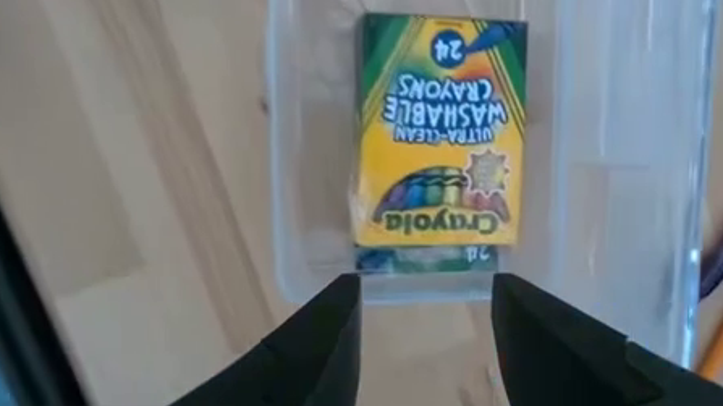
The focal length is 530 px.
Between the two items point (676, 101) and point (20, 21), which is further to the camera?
point (676, 101)

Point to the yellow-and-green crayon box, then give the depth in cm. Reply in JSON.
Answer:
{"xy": [442, 133], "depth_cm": 22.5}

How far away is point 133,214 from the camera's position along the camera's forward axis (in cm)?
25.1

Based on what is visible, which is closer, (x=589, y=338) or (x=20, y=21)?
(x=589, y=338)

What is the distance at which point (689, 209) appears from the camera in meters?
0.272

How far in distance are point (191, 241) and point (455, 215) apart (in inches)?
4.91

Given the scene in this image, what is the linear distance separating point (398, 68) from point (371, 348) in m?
0.139

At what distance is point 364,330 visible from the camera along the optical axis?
266mm

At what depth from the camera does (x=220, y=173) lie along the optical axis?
9.89 inches

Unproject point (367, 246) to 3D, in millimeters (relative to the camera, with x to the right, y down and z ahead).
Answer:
(3, 20, 237)

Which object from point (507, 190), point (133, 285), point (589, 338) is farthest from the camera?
point (133, 285)

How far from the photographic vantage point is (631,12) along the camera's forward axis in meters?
0.256

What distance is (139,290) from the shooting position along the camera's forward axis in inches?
10.05

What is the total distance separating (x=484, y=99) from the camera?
225 mm

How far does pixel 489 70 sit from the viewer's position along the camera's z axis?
0.732ft

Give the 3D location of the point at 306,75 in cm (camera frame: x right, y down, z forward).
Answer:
(-2.5, -6.0, 24.8)

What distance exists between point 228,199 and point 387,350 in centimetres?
10.9

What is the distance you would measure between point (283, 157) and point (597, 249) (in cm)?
16.8

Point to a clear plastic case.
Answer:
[633, 107]
